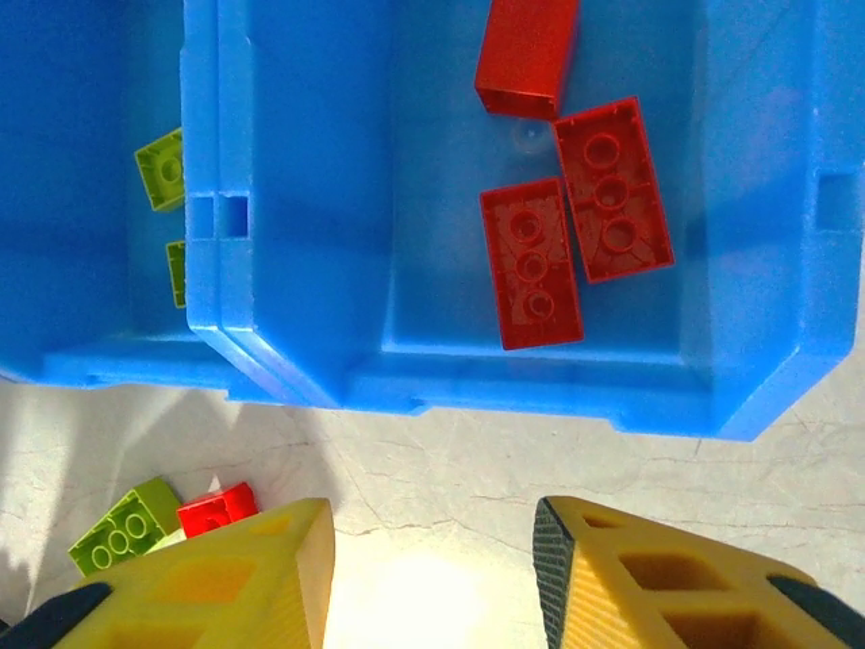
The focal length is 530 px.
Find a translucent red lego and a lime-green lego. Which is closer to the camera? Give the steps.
Translucent red lego: pixel (523, 215), depth ≈ 21.1 cm
Lime-green lego: pixel (142, 519), depth ≈ 27.9 cm
Depths: 21.1 < 27.9
Answer: translucent red lego
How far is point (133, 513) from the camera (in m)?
0.288
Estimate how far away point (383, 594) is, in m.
0.267
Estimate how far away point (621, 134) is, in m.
0.200
